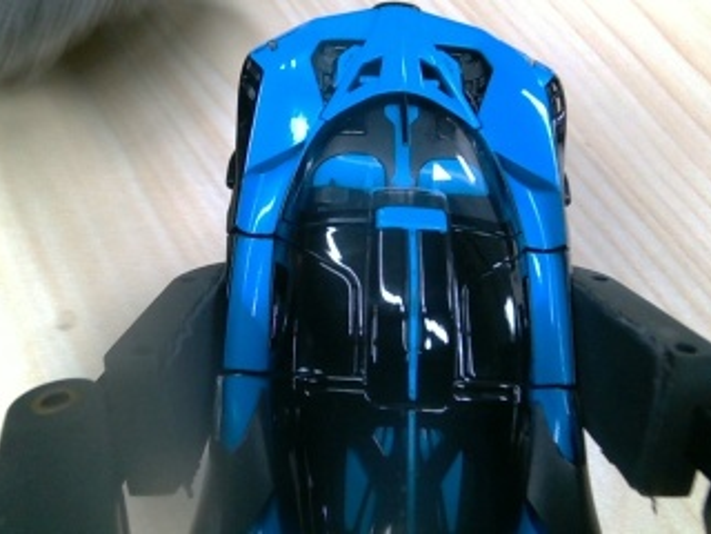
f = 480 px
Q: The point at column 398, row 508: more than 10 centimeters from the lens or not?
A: No
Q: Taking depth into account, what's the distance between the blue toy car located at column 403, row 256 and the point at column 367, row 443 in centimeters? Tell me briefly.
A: Roughly 2.9 centimeters in a straight line.
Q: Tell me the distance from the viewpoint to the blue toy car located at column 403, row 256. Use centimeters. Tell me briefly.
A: Somewhere near 7.7 centimeters.
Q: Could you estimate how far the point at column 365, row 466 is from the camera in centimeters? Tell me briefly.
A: Somewhere near 7.4 centimeters.
